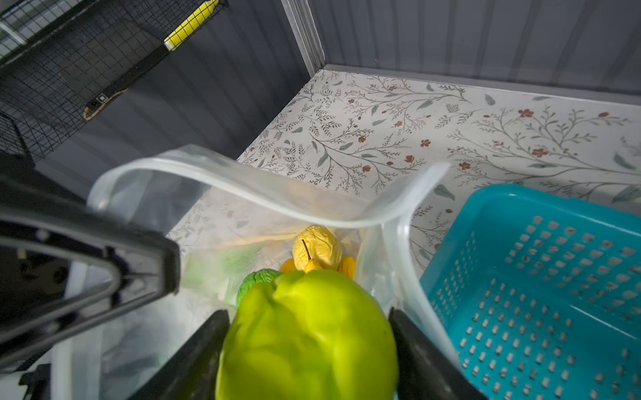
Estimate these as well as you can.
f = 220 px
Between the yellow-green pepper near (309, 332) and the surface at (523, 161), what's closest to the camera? the yellow-green pepper near (309, 332)
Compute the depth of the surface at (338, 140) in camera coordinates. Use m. approx. 0.485 m
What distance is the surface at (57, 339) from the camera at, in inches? approx. 2.7 in
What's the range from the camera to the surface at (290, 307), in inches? approx. 3.1 in
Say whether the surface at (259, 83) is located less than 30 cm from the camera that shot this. no
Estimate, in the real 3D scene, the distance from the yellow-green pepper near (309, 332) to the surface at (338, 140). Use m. approx. 0.443 m
